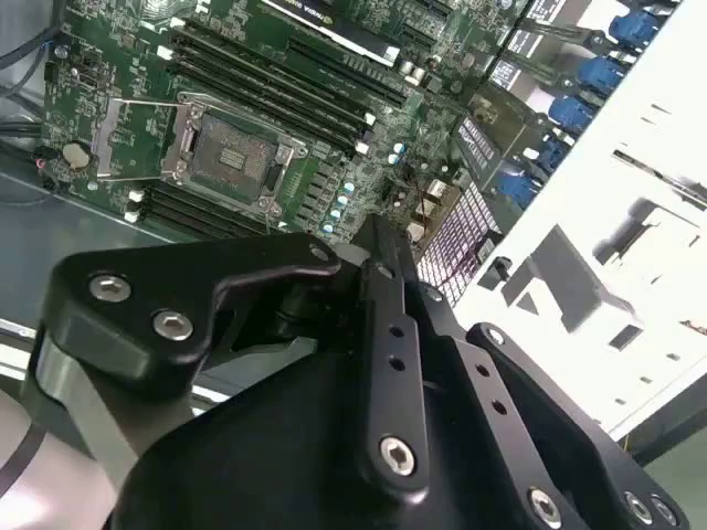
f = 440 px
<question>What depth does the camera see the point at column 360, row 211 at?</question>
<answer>Around 0.370 m.</answer>
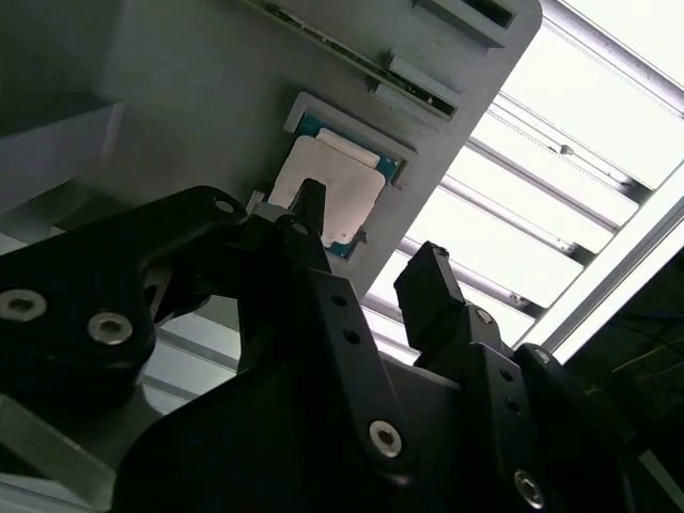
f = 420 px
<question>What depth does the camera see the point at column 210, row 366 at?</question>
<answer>Around 0.258 m.</answer>
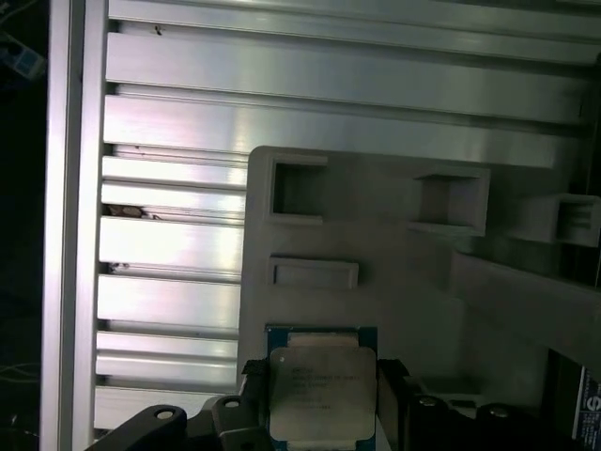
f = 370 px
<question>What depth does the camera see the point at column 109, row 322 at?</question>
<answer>Around 0.254 m.</answer>
